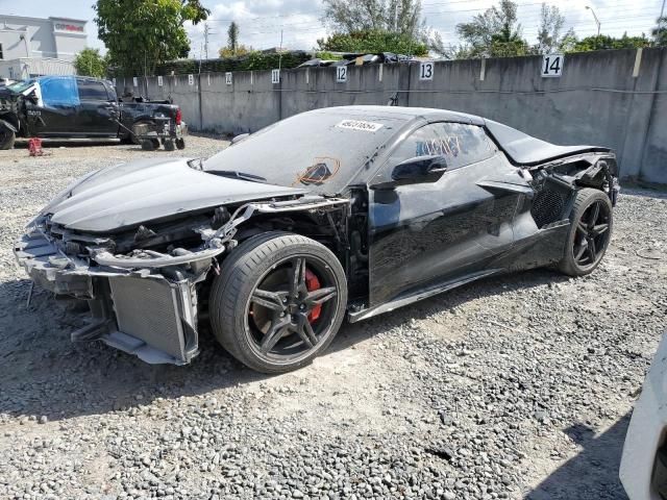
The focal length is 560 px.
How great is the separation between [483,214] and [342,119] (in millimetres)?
1182

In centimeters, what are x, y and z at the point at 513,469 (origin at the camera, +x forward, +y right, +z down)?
(236, 76, 93)

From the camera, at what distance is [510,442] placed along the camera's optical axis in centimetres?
253

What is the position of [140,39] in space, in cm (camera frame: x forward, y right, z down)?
(2462, -857, -935)

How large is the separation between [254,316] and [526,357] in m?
1.63

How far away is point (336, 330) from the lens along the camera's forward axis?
3.20 metres

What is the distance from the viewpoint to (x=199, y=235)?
2.92m

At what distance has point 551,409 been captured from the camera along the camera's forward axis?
2785mm

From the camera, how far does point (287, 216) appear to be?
3.12m

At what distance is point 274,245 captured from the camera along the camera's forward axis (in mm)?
2846

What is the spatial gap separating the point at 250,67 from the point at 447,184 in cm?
2028

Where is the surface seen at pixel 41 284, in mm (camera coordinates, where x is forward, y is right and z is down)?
(2734, -1438, 172)

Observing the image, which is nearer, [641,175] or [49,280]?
[49,280]

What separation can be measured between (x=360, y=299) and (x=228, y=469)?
4.42ft

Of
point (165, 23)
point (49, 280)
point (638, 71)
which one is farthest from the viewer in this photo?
point (165, 23)

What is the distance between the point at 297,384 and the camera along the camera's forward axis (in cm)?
296

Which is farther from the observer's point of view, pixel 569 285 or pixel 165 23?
pixel 165 23

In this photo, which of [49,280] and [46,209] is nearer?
[49,280]

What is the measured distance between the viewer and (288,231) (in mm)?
3207

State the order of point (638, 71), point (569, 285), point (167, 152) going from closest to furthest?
point (569, 285) → point (638, 71) → point (167, 152)

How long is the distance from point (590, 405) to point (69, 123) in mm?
12689

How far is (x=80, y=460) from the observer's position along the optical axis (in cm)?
233

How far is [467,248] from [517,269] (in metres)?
0.72
